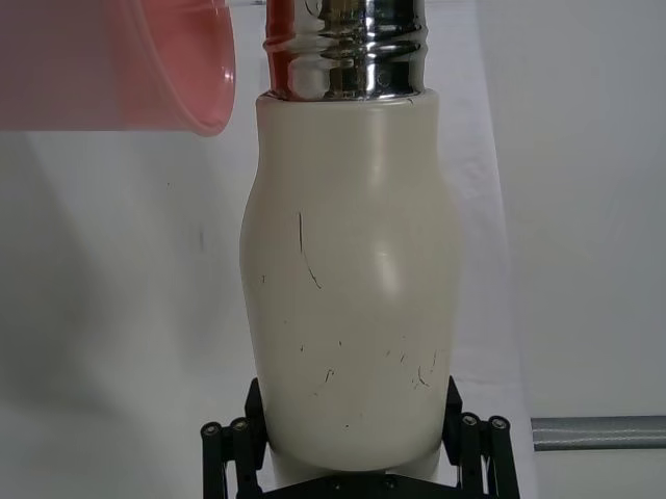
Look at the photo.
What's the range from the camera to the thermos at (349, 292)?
0.108 m

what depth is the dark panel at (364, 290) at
not in frame

